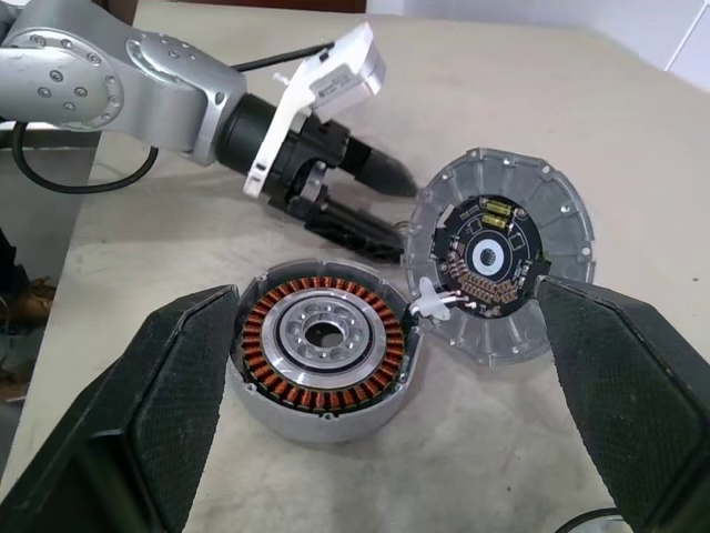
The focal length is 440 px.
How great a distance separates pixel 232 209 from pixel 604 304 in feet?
0.817

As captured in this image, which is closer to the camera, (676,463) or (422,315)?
(676,463)

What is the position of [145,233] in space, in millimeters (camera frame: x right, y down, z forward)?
(-124, -19, 266)

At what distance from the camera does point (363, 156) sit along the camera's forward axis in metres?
0.297

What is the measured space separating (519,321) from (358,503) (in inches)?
3.75

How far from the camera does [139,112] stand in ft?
0.740

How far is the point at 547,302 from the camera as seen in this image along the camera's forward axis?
100 mm

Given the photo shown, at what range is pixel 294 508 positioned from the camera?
0.166m

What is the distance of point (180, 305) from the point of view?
0.081 metres

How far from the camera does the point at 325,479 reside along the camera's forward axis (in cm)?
17.5

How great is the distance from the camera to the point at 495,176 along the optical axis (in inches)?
7.22

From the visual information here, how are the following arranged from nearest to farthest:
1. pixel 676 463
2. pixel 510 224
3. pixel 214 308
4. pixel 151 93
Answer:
1. pixel 676 463
2. pixel 214 308
3. pixel 510 224
4. pixel 151 93

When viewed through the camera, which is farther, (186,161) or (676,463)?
(186,161)

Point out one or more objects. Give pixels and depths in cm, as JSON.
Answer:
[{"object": "housing", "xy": [325, 345], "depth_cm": 20.3}]

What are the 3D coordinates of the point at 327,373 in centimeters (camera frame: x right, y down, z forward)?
(-0.9, 4.6, 18.7)

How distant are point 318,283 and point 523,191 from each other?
0.106 m

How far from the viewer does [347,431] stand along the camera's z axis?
0.178 meters

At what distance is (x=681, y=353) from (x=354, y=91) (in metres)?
0.199
